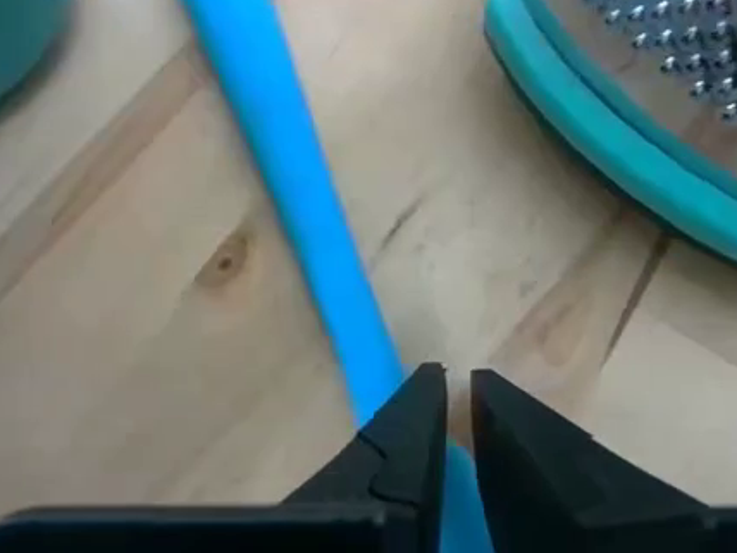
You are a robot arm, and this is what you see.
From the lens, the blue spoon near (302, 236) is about 132 millimetres away.
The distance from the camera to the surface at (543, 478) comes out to 64 millimetres.
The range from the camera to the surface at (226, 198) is 144 millimetres.
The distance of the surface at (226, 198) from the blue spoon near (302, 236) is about 25 millimetres.
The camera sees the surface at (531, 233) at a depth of 136 millimetres.
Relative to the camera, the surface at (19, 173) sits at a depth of 147 millimetres.
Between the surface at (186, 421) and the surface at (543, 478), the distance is 88 millimetres.
